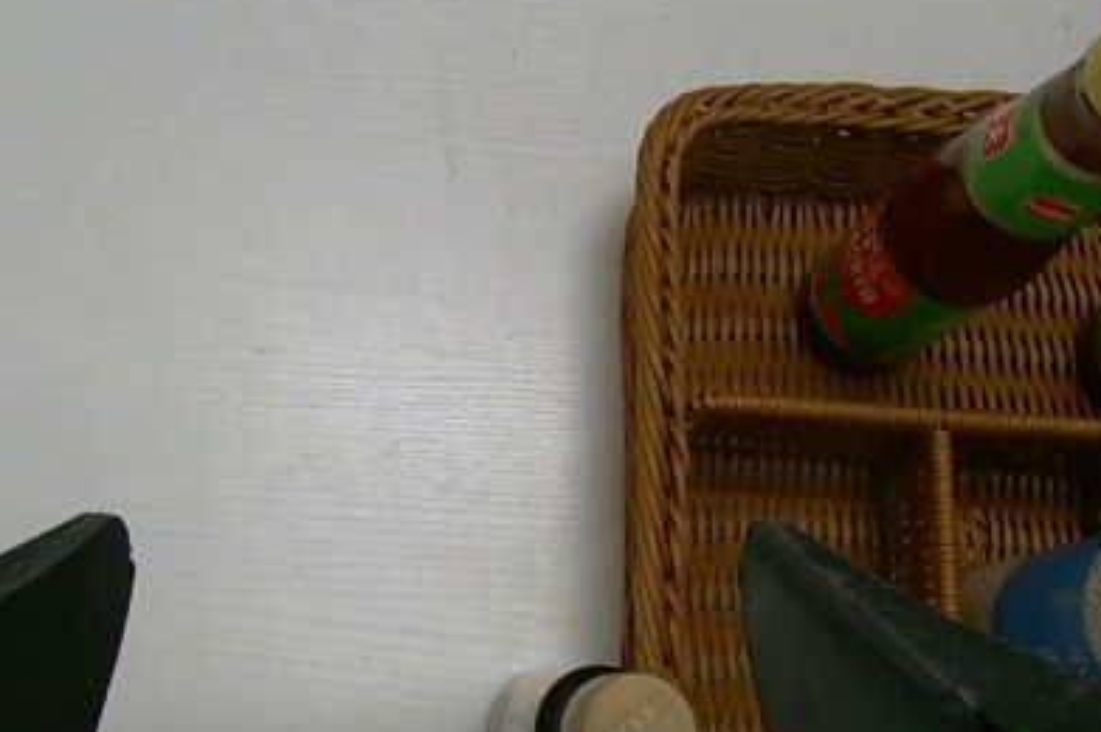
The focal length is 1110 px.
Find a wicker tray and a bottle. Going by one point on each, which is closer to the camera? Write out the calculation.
Wicker tray: pixel (832, 449), depth ≈ 41.4 cm
Bottle: pixel (975, 223), depth ≈ 32.3 cm
Comparison: 32.3 < 41.4
Answer: bottle
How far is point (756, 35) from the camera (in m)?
0.487
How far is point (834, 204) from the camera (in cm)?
45.8
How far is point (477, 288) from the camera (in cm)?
44.4
